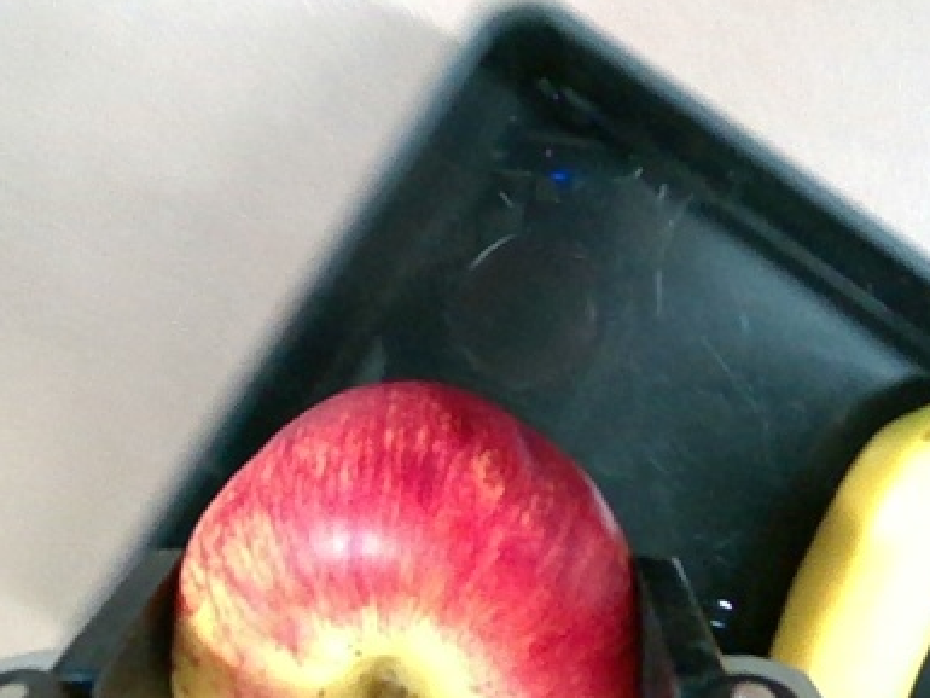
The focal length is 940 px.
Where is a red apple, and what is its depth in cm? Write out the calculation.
Location: (414, 607)
Endpoints: (175, 609), (636, 609)
Size in the image = 636 - 175 = 461 px
True size ≈ 6.8 cm
Depth = focal length × true size / size in the image = 940 × 6.8 / 461 = 13.9 cm
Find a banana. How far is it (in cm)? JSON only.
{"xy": [887, 561], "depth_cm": 26.5}
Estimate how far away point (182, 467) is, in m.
0.328
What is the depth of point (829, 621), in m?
0.270
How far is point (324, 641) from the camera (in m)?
0.128
